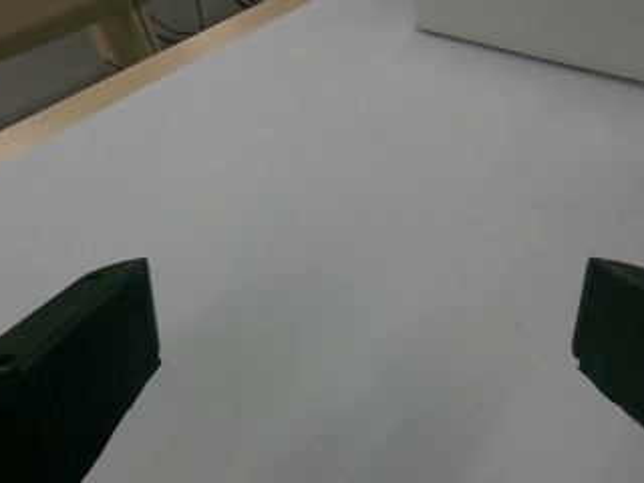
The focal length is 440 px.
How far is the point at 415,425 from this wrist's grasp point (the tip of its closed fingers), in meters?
0.095

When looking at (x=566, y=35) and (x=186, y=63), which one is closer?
(x=566, y=35)

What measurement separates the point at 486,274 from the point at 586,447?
0.282 feet

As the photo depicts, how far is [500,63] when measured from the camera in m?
0.352

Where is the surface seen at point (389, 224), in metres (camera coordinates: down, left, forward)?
(-0.010, -0.039, 0.250)

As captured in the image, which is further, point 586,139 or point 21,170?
point 21,170

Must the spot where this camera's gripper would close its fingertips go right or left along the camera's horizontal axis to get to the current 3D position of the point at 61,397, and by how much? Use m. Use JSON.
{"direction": "left", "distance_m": 0.051}

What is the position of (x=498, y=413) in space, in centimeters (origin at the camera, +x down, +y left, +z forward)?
(7.0, -7.2, 17.5)

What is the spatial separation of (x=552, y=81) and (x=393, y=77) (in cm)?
12.1

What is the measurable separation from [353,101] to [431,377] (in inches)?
8.89

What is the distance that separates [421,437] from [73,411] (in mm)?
140

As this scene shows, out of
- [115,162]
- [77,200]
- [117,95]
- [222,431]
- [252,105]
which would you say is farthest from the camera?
[117,95]

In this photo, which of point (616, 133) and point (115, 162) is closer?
point (616, 133)

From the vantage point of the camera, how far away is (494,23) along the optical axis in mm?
344

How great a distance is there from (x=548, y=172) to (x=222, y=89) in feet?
0.861

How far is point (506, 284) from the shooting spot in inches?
8.45

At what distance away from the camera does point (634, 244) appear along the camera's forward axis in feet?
0.729

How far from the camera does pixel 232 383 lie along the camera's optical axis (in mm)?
197

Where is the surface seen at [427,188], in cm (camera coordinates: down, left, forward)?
(-3.3, -6.5, 26.7)

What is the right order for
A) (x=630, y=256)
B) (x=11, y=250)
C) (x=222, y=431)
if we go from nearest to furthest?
(x=222, y=431) < (x=630, y=256) < (x=11, y=250)

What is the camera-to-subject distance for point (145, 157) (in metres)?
0.317

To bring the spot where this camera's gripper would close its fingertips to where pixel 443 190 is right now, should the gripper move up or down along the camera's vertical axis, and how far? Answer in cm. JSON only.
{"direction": "up", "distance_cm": 3.9}

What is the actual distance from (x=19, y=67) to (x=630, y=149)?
2.581m

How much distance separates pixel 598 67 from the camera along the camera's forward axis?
0.315 metres

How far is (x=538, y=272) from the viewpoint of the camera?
0.713ft

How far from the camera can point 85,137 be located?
0.344 m

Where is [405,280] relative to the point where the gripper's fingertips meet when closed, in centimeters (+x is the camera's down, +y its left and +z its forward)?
(1.3, -3.1, 11.0)
